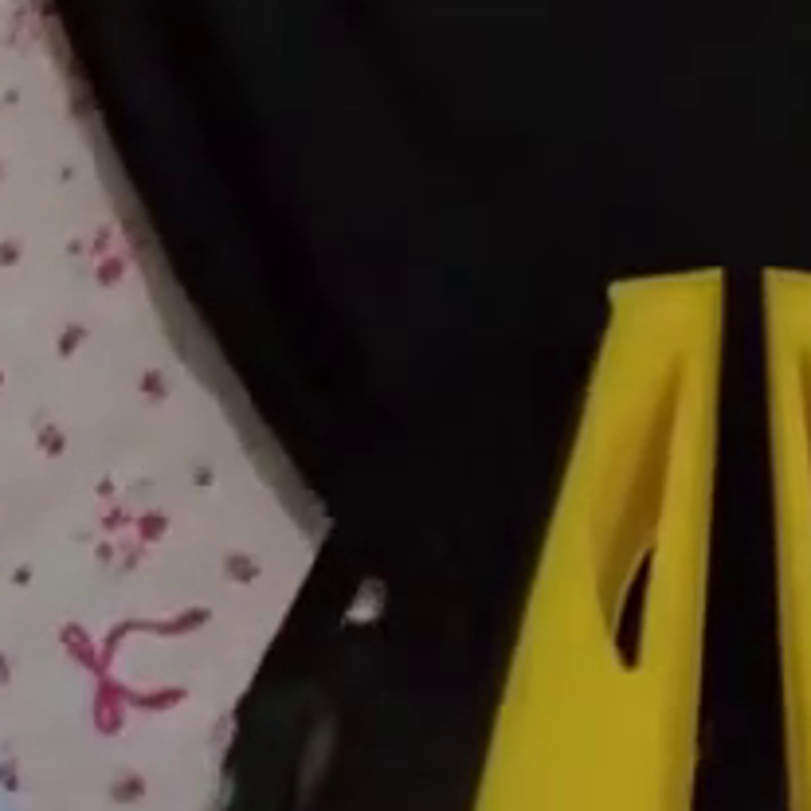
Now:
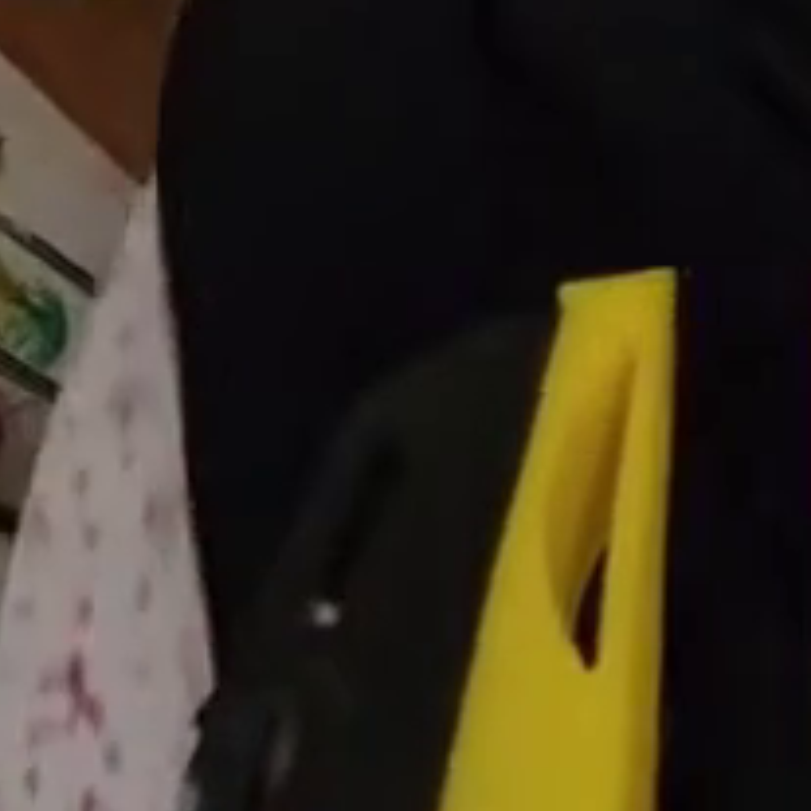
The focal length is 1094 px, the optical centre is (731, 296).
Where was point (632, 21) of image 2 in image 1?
out of view
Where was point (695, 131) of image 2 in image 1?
out of view
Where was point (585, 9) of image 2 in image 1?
out of view
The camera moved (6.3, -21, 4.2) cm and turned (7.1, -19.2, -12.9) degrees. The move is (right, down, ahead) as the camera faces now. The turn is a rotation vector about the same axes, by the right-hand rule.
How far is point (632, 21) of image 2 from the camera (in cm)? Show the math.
Same point in image 1: out of view, so can't triangulate
Depth by eye ≈ 33.3 cm
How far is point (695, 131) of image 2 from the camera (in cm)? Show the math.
Same point in image 1: out of view, so can't triangulate
Depth by eye ≈ 31.5 cm
